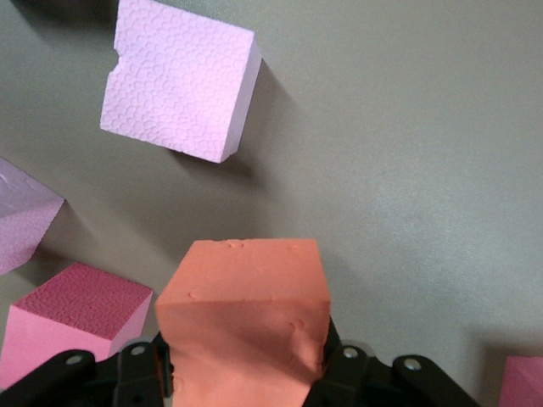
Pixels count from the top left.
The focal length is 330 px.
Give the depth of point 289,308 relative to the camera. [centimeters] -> 10.9cm
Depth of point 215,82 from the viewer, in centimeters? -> 14.7cm
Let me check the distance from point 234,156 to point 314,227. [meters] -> 0.072m
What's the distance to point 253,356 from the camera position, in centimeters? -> 11.5cm
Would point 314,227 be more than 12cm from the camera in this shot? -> Yes
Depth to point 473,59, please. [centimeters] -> 19.7cm
